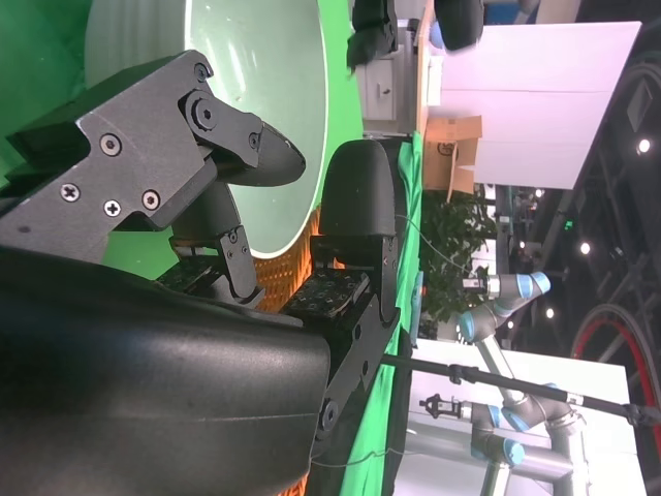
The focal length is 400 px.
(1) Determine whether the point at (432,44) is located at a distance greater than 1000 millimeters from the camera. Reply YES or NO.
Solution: YES
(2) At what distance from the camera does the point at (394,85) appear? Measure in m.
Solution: Approx. 2.330 meters
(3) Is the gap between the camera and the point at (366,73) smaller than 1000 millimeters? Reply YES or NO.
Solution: NO
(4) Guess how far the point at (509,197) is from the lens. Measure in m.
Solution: Approx. 5.865 meters
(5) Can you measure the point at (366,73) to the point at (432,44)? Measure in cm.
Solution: Approx. 39.4 centimeters
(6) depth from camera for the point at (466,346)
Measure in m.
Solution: Approx. 2.147 meters
